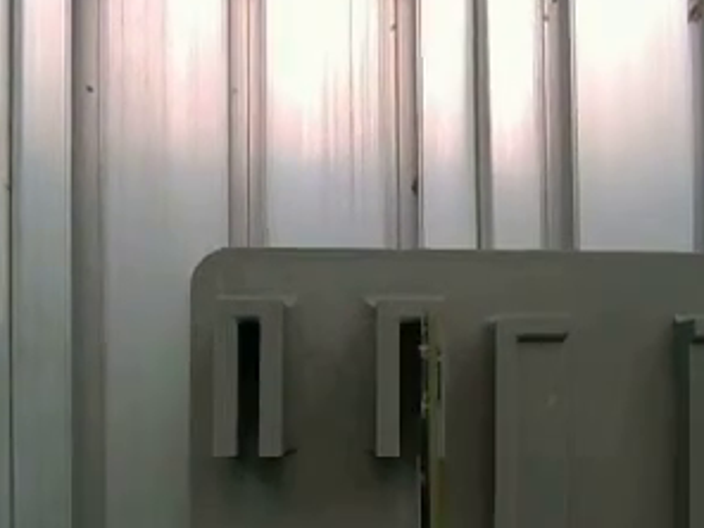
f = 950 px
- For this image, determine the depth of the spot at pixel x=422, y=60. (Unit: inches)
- Approx. 9.8 inches.
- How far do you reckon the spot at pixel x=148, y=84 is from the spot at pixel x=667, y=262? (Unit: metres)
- Approx. 0.139 metres.
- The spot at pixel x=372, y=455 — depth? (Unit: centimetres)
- Approx. 22.8 centimetres.
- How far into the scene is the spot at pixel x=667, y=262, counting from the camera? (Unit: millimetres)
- Approx. 236 millimetres.
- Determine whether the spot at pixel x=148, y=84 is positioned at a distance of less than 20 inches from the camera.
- Yep.
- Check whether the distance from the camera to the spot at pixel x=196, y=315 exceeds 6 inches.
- Yep.
